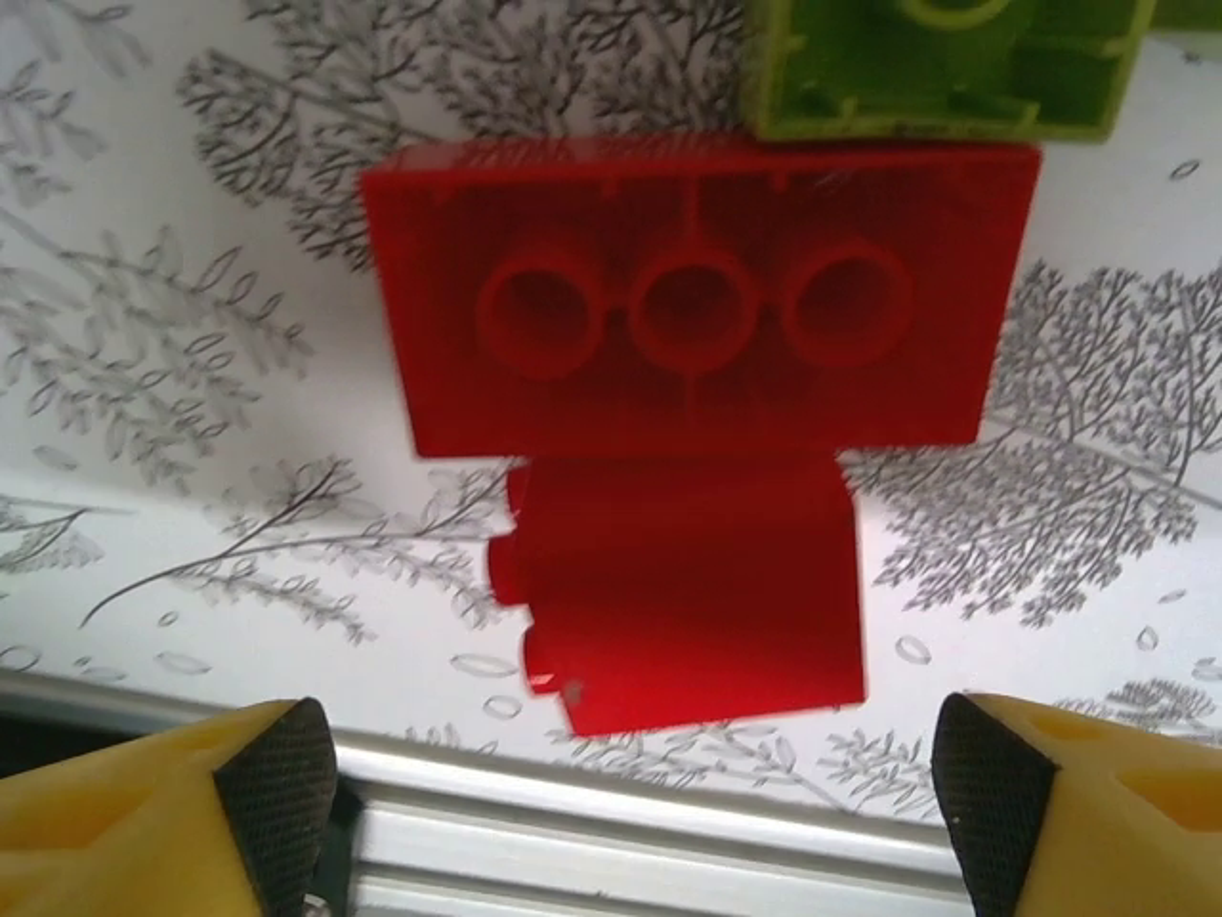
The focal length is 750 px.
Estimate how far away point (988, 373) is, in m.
0.079
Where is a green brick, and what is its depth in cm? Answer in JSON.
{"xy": [837, 67], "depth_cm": 6.7}
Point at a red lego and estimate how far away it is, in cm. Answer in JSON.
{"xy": [690, 295], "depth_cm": 8.0}
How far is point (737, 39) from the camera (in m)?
0.083
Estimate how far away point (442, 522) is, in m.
0.119
